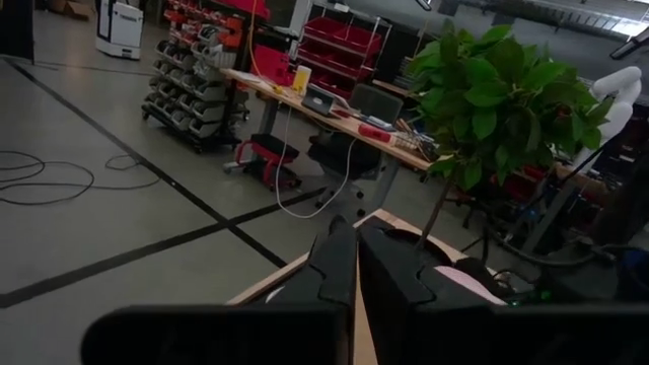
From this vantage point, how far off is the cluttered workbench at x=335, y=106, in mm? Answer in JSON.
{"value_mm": 2233}
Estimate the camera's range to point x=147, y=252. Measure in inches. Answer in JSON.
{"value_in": 66.3}
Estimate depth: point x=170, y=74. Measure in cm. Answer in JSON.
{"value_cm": 303.1}
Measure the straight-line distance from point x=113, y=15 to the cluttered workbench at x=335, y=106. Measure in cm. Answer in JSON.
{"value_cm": 441.3}
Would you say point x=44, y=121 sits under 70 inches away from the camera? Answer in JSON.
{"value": false}
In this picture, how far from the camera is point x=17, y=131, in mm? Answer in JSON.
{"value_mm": 2310}
